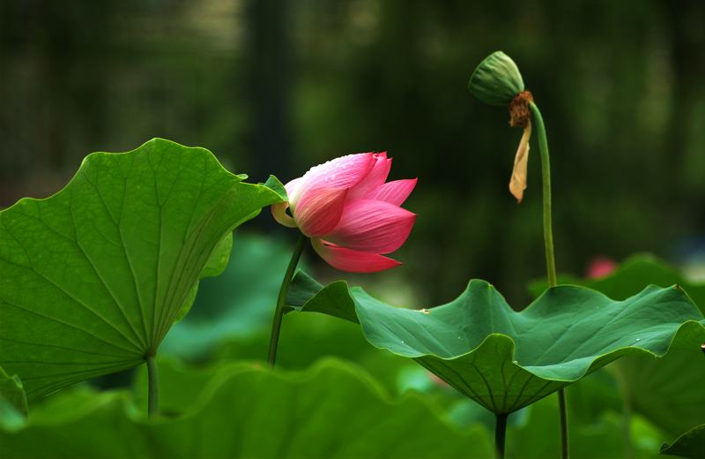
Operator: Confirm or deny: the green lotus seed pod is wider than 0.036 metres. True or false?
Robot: True.
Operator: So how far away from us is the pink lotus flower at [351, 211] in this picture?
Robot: ~1.6 metres.
